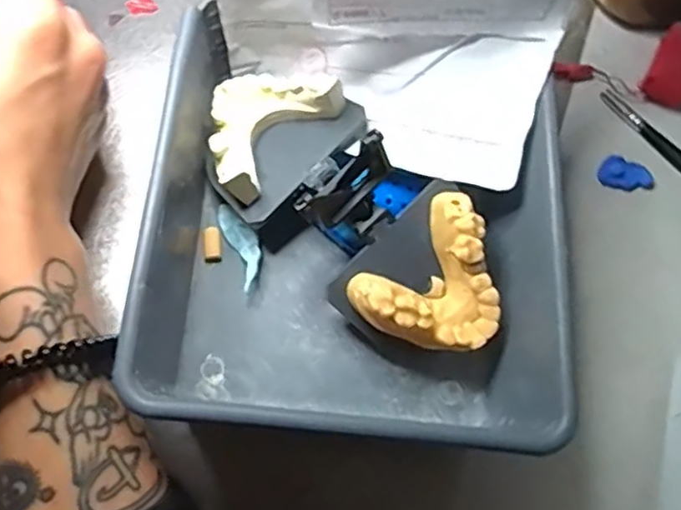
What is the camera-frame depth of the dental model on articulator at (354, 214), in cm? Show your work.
Edge pixels: (214, 88), (494, 338)
Physical size across the line of sight ≈ 16.3 cm
Apparent size = √((494 - 214)² + (338 - 88)²) = 375 px
Focal length ≈ 660 px
Distance from the camera = focal length · physical size / apparent size = 660 · 16.3 / 375 = 28.7 cm
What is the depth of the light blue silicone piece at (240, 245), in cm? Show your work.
Edge pixels: (220, 203), (254, 288)
Physical size across the line of sight ≈ 4.2 cm
Apparent size = √((254 - 220)² + (288 - 203)²) = 92 px
Distance from the camera = focal length · physical size / apparent size = 660 · 4.2 / 92 = 30.1 cm
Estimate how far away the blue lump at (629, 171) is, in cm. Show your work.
Edge pixels: (597, 169), (655, 186)
Physical size across the line of sight ≈ 3.0 cm
Apparent size = √((655 - 597)² + (186 - 169)²) = 60 px
Distance from the camera = focal length · physical size / apparent size = 660 · 3.0 / 60 = 33.0 cm
